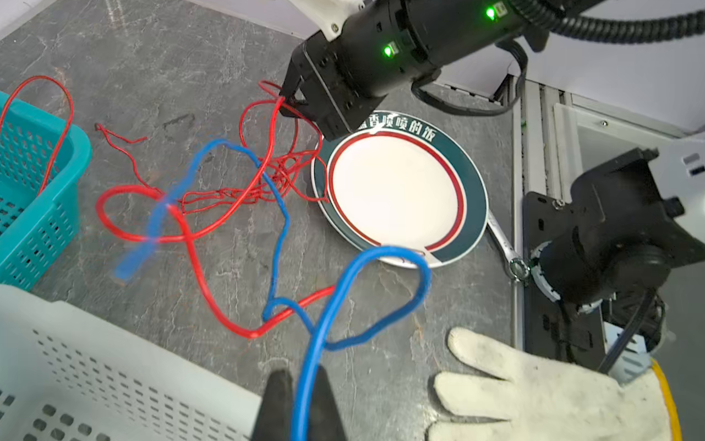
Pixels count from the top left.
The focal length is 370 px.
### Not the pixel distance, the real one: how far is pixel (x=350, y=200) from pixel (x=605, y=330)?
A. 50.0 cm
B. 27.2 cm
B.

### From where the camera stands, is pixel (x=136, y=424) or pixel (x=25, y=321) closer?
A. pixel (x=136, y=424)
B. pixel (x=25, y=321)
B.

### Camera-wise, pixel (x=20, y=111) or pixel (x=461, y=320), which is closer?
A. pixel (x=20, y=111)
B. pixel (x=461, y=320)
A.

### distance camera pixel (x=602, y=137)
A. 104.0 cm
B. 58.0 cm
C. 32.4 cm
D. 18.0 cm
B.

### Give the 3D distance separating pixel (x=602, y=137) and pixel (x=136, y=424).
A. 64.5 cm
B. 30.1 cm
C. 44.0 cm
A.

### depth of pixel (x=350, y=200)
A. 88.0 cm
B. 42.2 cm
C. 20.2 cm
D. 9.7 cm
B.

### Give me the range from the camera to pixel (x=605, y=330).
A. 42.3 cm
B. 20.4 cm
A.

